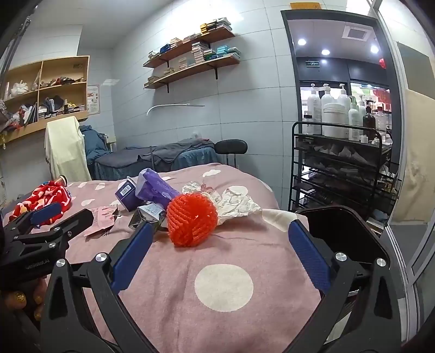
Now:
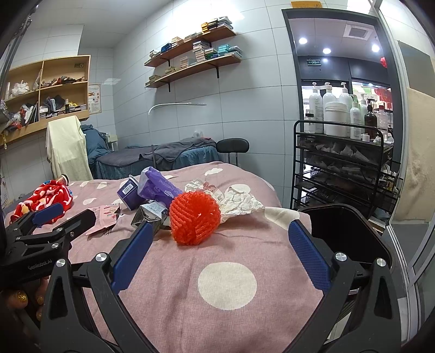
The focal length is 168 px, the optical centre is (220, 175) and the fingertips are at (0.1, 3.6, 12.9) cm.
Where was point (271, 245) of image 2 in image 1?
[268, 247]
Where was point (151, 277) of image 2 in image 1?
[148, 279]
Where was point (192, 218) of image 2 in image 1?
[189, 220]
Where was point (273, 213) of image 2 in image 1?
[271, 215]
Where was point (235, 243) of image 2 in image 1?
[232, 245]
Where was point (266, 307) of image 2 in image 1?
[262, 309]
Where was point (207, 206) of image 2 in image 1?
[204, 208]
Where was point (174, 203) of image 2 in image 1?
[171, 205]
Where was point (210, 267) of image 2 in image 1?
[206, 269]
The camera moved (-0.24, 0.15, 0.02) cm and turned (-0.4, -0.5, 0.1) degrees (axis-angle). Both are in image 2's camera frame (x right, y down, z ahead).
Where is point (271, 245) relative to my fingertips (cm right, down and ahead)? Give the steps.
In image 1: (268, 247)
Lens distortion: small
Corrected for the turn = (268, 247) rotated by (0.4, 0.5, -0.1) degrees = (270, 246)
Parallax in x = 270 - 271 = -1 px, too small to triangulate
Depth: about 22.3 cm
Right of the camera: about 7.5 cm
Down from the camera: about 10.4 cm
From the fingertips = (right, down, depth) - fingertips = (7.5, 10.4, 22.3) - (0.1, 3.6, 12.9) = (7.4, 6.8, 9.4) cm
Between the fingers? no
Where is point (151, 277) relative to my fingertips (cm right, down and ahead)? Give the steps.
In image 1: (148, 279)
Lens distortion: too large to triangulate
Depth: about 17.0 cm
Right of the camera: about -8.8 cm
Down from the camera: about 13.0 cm
From the fingertips = (right, down, depth) - fingertips = (-8.8, 13.0, 17.0) - (0.1, 3.6, 12.9) = (-8.9, 9.4, 4.1) cm
Between the fingers? no
